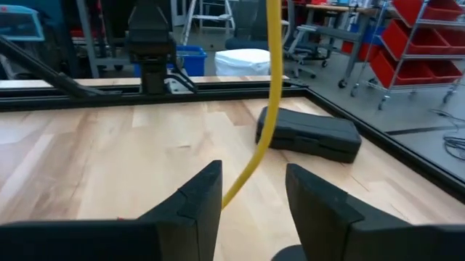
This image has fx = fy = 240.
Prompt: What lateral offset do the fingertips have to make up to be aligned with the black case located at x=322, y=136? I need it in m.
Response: Right: 0.120 m

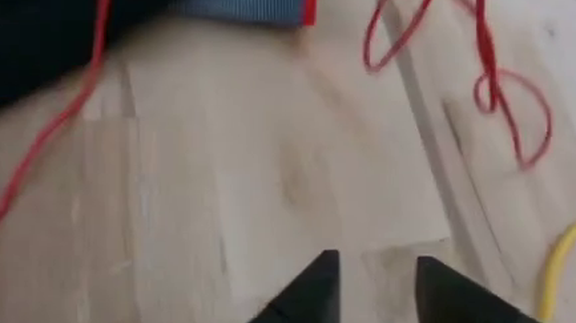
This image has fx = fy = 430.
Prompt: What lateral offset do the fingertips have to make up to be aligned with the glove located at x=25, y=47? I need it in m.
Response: Left: 0.123 m

